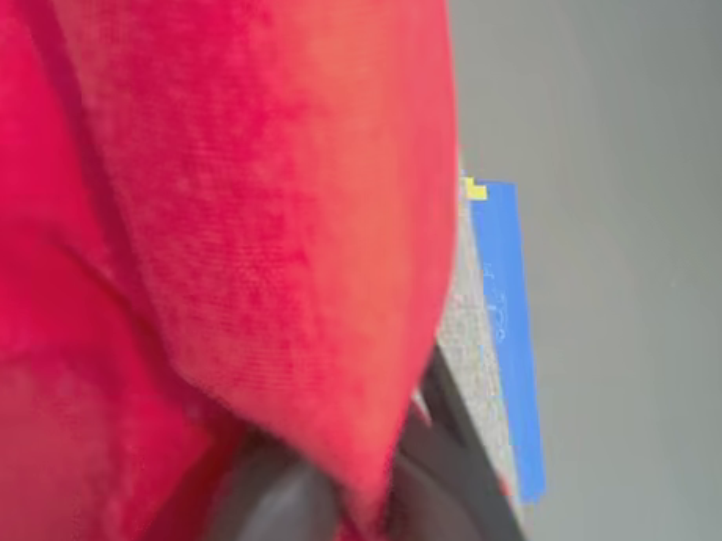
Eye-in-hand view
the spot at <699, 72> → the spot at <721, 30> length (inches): 2.6
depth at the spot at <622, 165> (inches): 32.2
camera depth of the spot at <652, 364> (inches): 31.8
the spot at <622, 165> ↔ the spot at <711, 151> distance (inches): 5.4
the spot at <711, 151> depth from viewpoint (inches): 34.6
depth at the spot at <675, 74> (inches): 34.2
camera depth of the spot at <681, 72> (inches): 34.3
